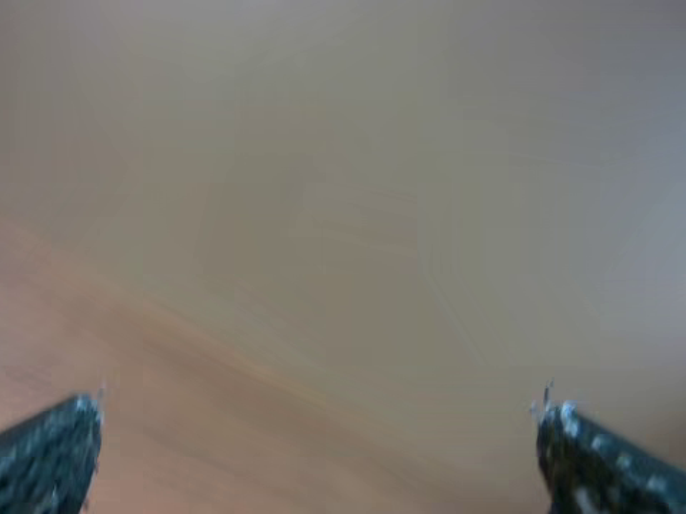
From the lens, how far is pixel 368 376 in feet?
2.192

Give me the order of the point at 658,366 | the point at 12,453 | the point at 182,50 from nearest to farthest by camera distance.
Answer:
the point at 12,453, the point at 182,50, the point at 658,366

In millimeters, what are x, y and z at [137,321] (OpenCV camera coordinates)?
(-269, 85, 596)

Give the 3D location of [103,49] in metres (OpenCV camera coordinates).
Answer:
(-0.258, -0.224, 0.487)

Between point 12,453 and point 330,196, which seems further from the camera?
point 330,196

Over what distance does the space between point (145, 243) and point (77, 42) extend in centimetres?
23.7

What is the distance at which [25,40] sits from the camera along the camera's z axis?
478 millimetres

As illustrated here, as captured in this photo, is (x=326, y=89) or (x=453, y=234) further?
(x=453, y=234)

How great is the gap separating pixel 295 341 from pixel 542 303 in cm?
34.5

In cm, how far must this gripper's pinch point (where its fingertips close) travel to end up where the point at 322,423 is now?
61.8

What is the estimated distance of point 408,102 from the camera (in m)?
0.523

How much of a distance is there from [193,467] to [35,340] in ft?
0.672

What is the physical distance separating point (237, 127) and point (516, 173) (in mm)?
336

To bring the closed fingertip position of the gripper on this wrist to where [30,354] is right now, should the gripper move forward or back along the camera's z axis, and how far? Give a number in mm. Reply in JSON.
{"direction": "forward", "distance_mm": 337}

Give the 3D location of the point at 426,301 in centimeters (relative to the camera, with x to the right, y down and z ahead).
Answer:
(11.3, 6.1, 63.8)

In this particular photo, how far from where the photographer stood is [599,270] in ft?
2.061

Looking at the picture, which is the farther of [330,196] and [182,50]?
[330,196]

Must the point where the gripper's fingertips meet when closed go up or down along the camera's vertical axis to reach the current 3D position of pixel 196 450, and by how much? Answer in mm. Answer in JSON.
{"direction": "down", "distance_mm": 163}

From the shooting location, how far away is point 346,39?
49.2 centimetres

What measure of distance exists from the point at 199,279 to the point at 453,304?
344 mm

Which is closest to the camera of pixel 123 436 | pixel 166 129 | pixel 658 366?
pixel 123 436

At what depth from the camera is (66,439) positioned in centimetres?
8.1

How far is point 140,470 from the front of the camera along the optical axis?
395 millimetres

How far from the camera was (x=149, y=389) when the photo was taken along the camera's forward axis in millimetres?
503

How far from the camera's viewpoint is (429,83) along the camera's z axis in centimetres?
51.6

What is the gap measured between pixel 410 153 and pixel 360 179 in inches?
2.59

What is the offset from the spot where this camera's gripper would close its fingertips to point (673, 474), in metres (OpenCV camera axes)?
(0.050, -0.004, -0.030)
